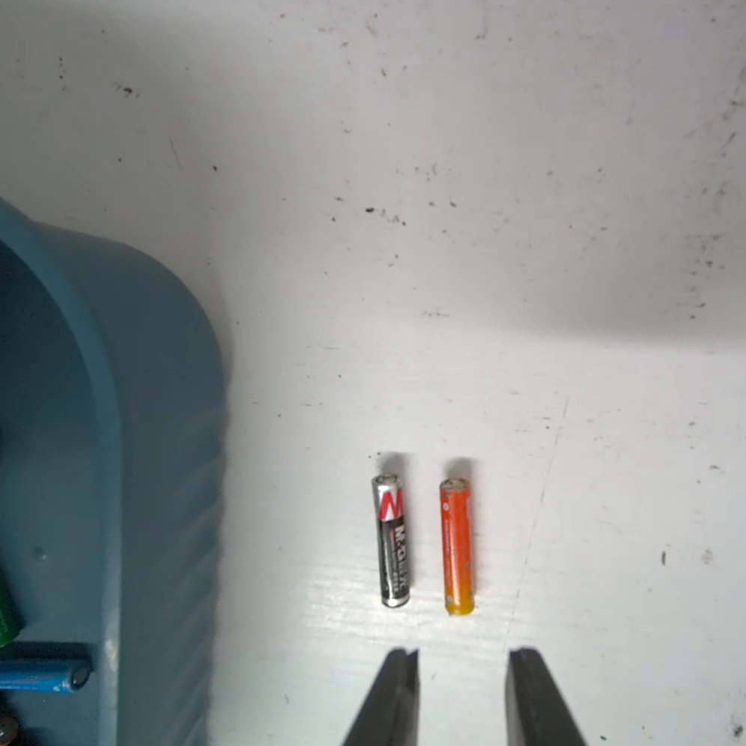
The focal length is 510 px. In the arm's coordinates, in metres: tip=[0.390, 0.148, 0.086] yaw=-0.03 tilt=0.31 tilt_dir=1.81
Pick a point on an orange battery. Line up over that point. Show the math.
Orange battery: at (457, 488)
Spot straight below the gripper: (471, 517)
Offset right in the image: about -0.004 m
Offset up in the image: about 0.009 m
Image right, in the arm's axes = (cos(yaw), sin(yaw)) = (cos(-0.03), sin(-0.03)) = (1.000, -0.030)
Image up, in the arm's axes = (-sin(yaw), cos(yaw)) = (0.030, 1.000)
Move = offset right * image right + offset up * image up = -0.004 * (1.000, -0.030) + 0.009 * (0.030, 1.000) = (-0.004, 0.009) m
Goal = tip + move = (0.390, 0.148) + (-0.004, 0.009) = (0.386, 0.157) m
Distance to move = sqrt((-0.004)^2 + 0.009^2) = 0.010 m
Lined up before the move (within 0.02 m)? 0.010 < 0.02, so yes
